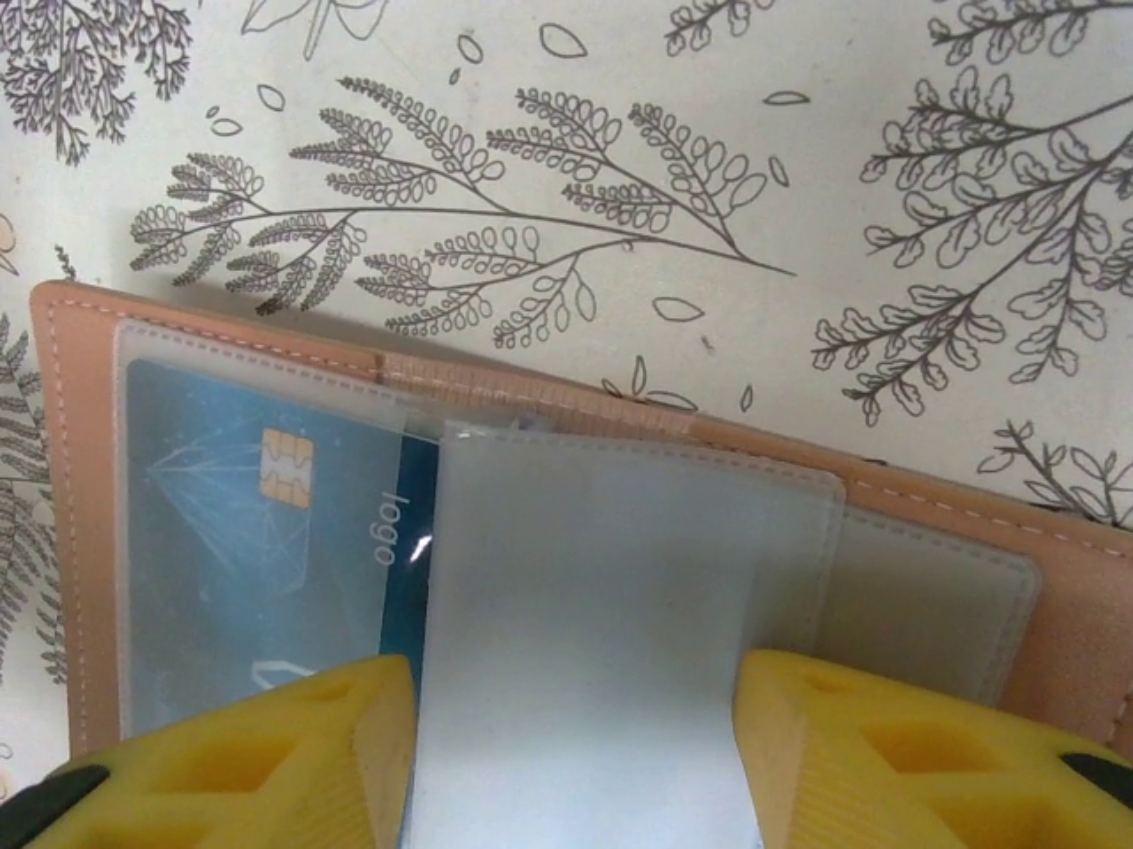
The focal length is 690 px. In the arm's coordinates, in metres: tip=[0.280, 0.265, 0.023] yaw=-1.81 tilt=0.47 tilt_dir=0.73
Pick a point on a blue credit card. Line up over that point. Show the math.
Blue credit card: at (280, 520)
Spot straight below the gripper: (584, 682)
Error right in the image ≈ -0.046 m
Error up in the image ≈ 0.020 m
Image right, in the arm's axes = (cos(yaw), sin(yaw)) = (cos(-1.81), sin(-1.81)) = (-0.237, -0.972)
Image up, in the arm's axes = (-sin(yaw), cos(yaw)) = (0.972, -0.237)
Move = error right × image right + error up × image up = -0.046 × (-0.237, -0.972) + 0.020 × (0.972, -0.237) = (0.030, 0.040) m
Target = tip + move = (0.280, 0.265) + (0.030, 0.040) = (0.310, 0.305) m
Length of the move = √(0.030² + 0.040²) = 0.050 m
Lined up before moving (within 0.02 m)? 0.050 ≥ 0.02, so no
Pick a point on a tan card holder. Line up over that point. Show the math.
Tan card holder: at (969, 593)
Spot straight below the gripper: (584, 682)
Error right in the image ≈ 0.046 m
Error up in the image ≈ 0.017 m
Image right, in the arm's axes = (cos(yaw), sin(yaw)) = (cos(-1.81), sin(-1.81)) = (-0.237, -0.972)
Image up, in the arm's axes = (-sin(yaw), cos(yaw)) = (0.972, -0.237)
Move = error right × image right + error up × image up = 0.046 × (-0.237, -0.972) + 0.017 × (0.972, -0.237) = (0.006, -0.049) m
Target = tip + move = (0.280, 0.265) + (0.006, -0.049) = (0.286, 0.216) m
Length of the move = √(0.006² + (-0.049)²) = 0.049 m
Lined up before moving (within 0.02 m)? 0.049 ≥ 0.02, so no
